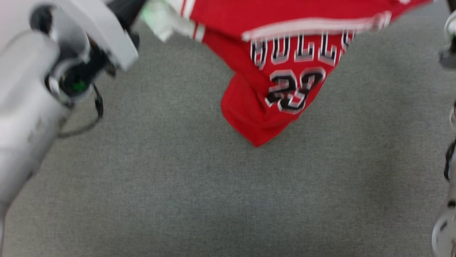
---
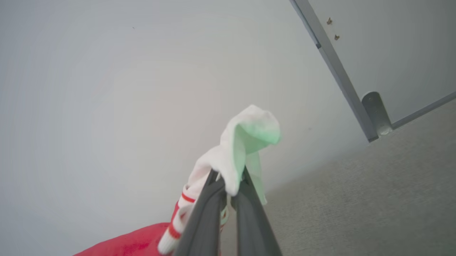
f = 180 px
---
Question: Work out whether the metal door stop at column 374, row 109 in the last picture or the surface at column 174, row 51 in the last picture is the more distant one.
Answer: metal door stop at column 374, row 109 in the last picture

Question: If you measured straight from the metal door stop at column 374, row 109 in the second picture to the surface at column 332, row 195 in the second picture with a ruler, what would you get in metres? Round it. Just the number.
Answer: 0.30

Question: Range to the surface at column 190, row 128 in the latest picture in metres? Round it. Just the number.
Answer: 0.43

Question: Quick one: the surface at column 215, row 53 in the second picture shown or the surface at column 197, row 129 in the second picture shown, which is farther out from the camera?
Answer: surface at column 197, row 129 in the second picture shown

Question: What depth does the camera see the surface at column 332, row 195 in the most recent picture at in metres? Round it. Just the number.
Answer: 0.28

